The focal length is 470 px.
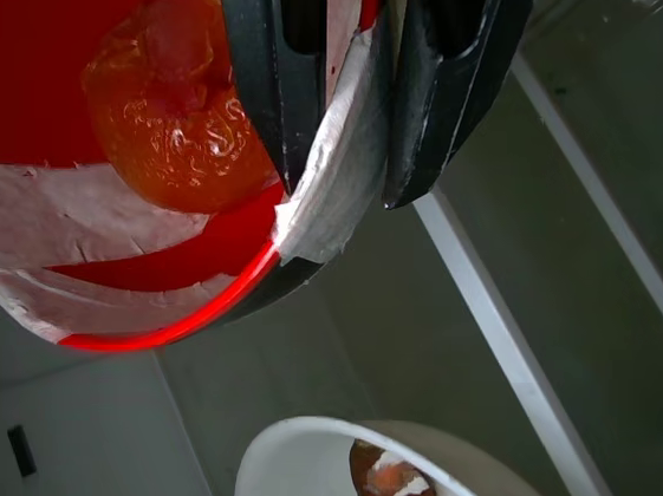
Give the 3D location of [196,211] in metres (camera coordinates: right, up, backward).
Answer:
(-0.041, 0.011, -0.143)

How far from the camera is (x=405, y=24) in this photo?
0.070 metres

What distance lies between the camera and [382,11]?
0.071m

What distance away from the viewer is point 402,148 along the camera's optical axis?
0.263 feet

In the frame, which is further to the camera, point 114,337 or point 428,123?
point 114,337

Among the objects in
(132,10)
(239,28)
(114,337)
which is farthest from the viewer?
(132,10)

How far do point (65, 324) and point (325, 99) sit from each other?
0.270ft

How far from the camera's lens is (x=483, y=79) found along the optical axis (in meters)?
0.069

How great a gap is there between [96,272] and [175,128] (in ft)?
0.161

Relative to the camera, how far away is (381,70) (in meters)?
0.075

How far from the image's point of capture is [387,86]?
7.9 centimetres

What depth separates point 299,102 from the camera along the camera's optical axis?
0.069 m

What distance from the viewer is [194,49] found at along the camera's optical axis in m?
0.129

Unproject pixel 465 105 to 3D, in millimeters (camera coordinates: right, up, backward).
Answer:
(20, 21, -72)

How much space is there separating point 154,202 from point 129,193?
0.014 metres

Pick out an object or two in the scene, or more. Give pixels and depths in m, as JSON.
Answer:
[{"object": "red bowl", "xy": [93, 202], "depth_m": 0.148}]

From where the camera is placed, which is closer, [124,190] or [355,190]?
[355,190]
